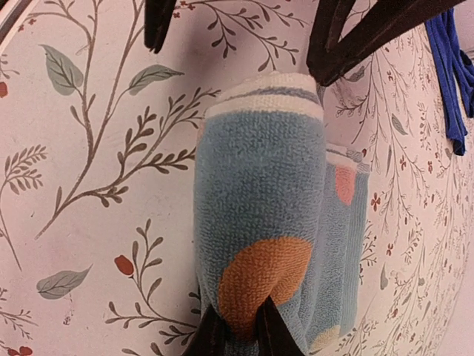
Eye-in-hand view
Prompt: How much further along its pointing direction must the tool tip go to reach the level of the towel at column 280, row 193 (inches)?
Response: 0.2

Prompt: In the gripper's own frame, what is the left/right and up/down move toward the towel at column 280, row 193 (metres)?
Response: right by 0.012, then up by 0.050

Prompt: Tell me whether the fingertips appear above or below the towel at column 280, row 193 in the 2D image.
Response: below

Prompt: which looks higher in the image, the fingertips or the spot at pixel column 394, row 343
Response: the fingertips

